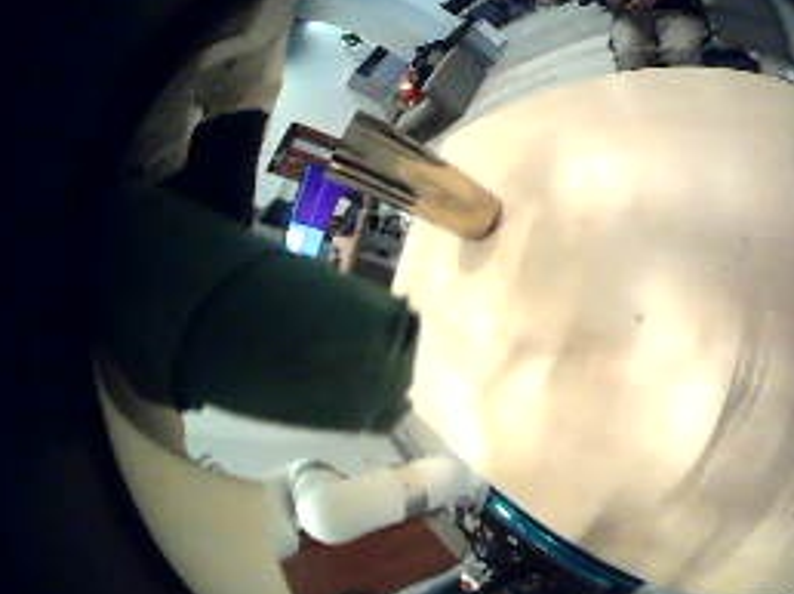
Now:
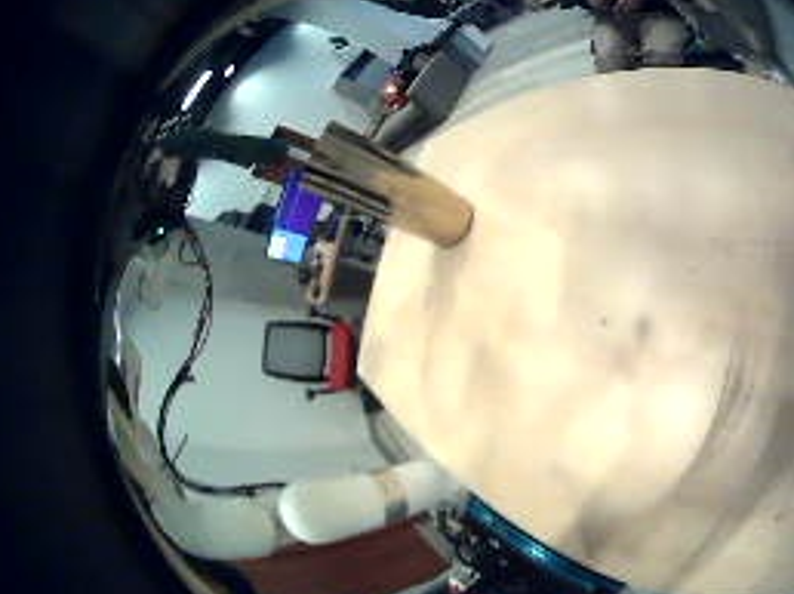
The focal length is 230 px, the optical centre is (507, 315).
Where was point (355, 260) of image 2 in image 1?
[372, 255]
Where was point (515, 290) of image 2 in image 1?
[539, 285]
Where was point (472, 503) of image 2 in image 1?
[492, 498]
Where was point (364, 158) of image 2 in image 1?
[393, 150]
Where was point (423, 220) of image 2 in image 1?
[450, 212]
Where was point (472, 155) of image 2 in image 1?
[495, 151]
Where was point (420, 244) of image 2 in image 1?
[447, 237]
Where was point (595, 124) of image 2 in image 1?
[618, 123]
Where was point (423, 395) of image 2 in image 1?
[443, 386]
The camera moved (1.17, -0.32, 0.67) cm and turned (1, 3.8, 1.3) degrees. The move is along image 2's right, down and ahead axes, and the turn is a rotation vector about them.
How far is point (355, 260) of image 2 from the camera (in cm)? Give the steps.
Same point in image 1: (372, 255)
Lens distortion: too large to triangulate
Estimated depth ≈ 200.3 cm
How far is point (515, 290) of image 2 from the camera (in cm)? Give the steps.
Same point in image 1: (539, 285)
Lens distortion: small
With the camera's turn undone = (539, 285) rotated by (-1, -3.8, -1.3) degrees = (523, 289)
Parallax in x = 523 - 515 = 8 px, too small to triangulate
Estimated depth ≈ 32.3 cm
